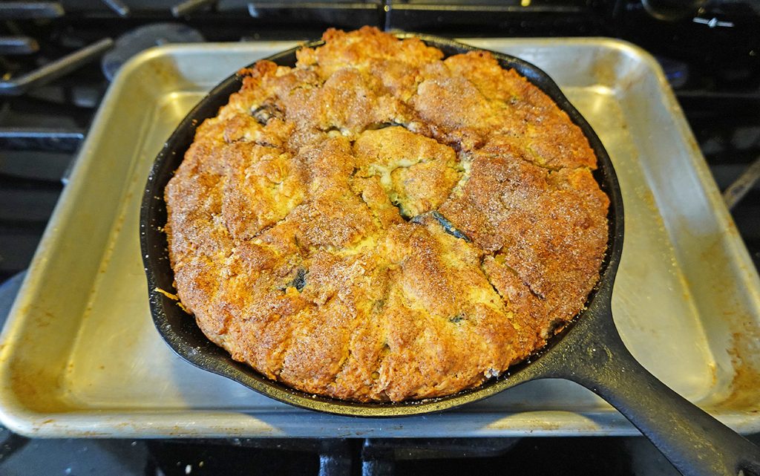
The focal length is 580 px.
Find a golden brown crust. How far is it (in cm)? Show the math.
Pixel: (384, 219)
Opposite edges: (168, 228), (605, 210)
Size in pixels = sqrt((605 - 168)^2 + (228 - 210)^2) = 437 px
True size ≈ 25.0 cm
Depth = focal length * true size / size in pixels = 580 * 25.0 / 437 = 33.2 cm
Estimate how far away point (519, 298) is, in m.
0.309
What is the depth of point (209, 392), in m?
0.367
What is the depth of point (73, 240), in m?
0.405
